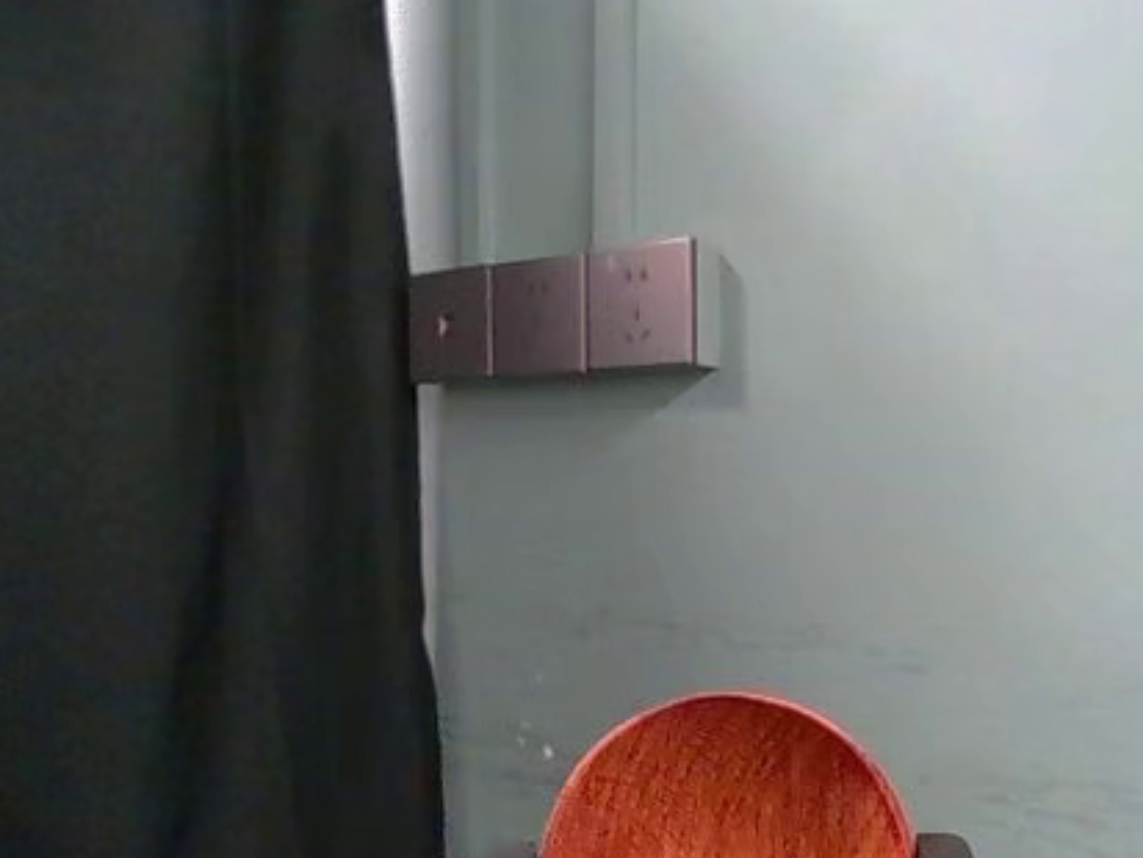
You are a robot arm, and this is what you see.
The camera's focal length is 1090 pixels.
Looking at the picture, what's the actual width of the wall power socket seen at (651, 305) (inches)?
3.6 in

